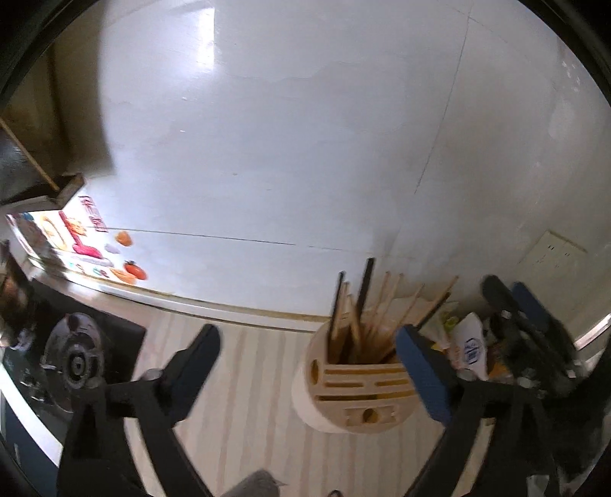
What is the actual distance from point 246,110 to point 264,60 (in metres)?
0.047

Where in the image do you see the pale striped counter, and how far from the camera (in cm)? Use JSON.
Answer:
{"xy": [244, 401], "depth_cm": 34.6}

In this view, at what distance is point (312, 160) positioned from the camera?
203mm

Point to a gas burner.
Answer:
(76, 363)

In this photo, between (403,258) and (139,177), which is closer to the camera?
(139,177)

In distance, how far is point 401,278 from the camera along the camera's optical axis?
31.7cm

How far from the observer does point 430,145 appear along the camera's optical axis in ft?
0.583

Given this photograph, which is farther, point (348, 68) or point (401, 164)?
point (401, 164)

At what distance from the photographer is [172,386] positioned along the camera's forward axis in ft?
0.220

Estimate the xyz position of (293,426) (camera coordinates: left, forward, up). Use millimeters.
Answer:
(19, 330, -297)

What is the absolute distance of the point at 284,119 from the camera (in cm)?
17.5

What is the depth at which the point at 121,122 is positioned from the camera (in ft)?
0.529

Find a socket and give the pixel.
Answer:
(550, 252)

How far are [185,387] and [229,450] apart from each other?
0.359 m

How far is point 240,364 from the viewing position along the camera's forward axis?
387 millimetres

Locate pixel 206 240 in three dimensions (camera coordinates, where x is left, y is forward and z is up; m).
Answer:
(0.127, 0.289, 0.018)

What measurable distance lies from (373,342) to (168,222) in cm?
29.6

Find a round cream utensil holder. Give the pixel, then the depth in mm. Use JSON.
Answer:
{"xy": [355, 386], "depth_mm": 205}

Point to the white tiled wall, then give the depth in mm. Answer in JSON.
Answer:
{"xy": [306, 153], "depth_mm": 199}

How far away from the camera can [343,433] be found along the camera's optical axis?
32.6 centimetres

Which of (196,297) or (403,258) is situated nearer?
(403,258)

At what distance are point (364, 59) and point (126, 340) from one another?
1.921 ft
